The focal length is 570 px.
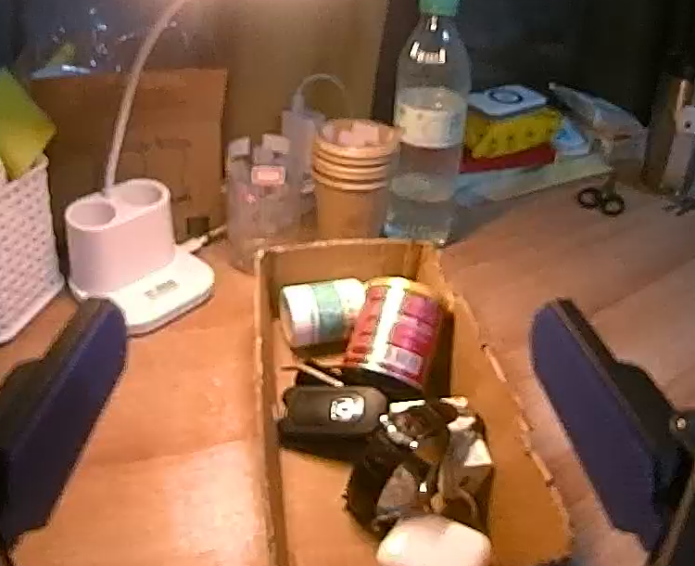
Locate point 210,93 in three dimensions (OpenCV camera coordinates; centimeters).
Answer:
(-10.8, -14.6, 41.9)

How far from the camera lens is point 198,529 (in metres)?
0.286

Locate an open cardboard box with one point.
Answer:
(276, 484)

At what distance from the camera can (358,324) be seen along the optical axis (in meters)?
0.365

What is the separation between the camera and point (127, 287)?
42.6 cm

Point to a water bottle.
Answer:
(428, 122)

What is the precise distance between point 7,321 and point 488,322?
367 mm

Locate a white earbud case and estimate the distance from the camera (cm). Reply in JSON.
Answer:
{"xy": [433, 554], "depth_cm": 25.9}

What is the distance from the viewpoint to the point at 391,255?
398mm

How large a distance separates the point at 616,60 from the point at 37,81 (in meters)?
1.207

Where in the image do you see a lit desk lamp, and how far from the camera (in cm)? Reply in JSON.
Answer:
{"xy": [142, 271], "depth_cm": 43.2}

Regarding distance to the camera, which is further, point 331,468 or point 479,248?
point 479,248

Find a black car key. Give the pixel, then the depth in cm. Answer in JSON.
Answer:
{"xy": [331, 415], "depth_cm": 32.8}

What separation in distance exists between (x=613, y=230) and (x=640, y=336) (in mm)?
173

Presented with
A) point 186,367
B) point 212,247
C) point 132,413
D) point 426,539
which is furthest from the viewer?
point 212,247

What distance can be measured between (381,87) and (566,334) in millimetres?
582

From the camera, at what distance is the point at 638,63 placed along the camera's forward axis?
1153 mm

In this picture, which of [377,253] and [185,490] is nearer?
[185,490]

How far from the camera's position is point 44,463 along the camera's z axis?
8.0 cm

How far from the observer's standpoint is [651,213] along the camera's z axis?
23.51 inches

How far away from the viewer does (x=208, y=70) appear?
15.74 inches

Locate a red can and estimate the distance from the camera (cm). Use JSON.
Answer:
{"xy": [396, 331], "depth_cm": 34.6}

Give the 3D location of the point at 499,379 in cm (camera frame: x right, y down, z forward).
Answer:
(8.3, 5.5, 30.5)
